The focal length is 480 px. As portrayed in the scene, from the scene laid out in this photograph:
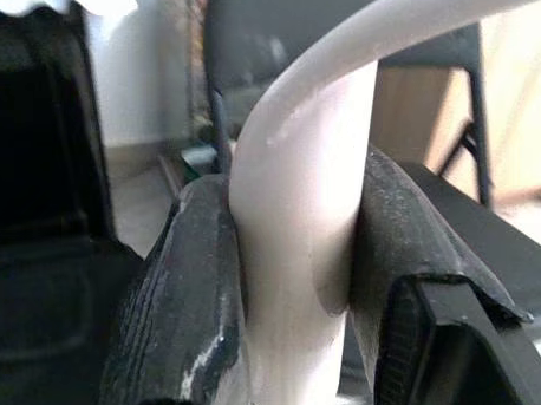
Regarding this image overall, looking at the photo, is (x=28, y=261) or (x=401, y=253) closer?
(x=401, y=253)

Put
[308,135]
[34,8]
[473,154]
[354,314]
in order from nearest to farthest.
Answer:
[308,135]
[354,314]
[34,8]
[473,154]

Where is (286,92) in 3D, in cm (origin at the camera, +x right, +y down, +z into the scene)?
(0.2, -1.4, 6.1)

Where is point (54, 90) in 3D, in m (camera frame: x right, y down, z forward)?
(-0.365, -0.190, 0.787)

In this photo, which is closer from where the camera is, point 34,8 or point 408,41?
point 408,41

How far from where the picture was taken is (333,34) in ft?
0.19

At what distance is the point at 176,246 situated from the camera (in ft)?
0.21

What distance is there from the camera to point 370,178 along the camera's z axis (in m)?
0.08

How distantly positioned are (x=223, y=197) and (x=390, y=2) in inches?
1.46

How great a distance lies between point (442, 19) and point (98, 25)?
1.860ft

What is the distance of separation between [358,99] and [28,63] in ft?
2.83

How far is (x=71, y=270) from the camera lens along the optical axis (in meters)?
0.79

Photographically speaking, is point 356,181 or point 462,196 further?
point 462,196

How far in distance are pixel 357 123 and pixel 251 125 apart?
1.4cm

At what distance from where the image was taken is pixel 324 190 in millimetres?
68

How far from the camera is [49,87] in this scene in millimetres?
829

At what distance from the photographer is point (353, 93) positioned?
0.06m

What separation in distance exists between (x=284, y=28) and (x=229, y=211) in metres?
0.57

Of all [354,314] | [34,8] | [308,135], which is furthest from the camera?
[34,8]

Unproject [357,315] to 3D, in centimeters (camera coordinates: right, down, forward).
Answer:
(1.5, 1.9, 8.2)

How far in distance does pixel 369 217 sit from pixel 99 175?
32.45 inches

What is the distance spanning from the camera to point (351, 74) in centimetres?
6.0

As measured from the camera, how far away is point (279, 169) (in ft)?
0.22
